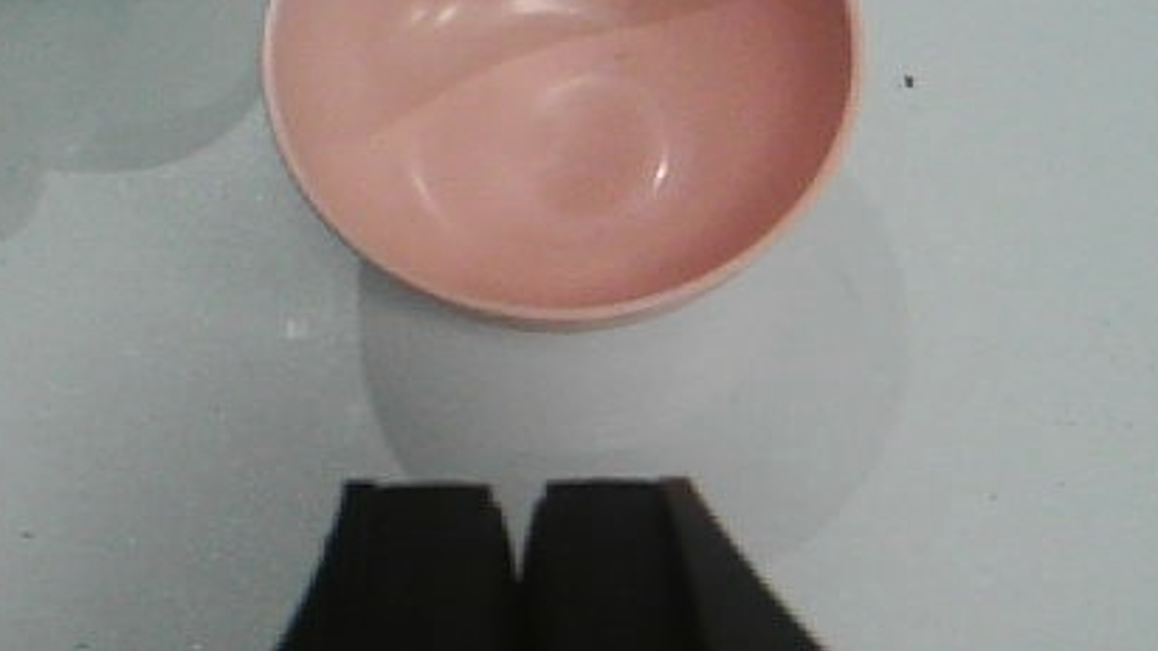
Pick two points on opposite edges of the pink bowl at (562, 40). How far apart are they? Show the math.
Physical span ≈ 13.2 cm
Edges: (266, 62), (857, 62)
Apparent span = 857 - 266 = 591 px
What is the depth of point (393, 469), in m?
0.335
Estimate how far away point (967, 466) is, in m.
0.329
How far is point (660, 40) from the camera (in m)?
0.361
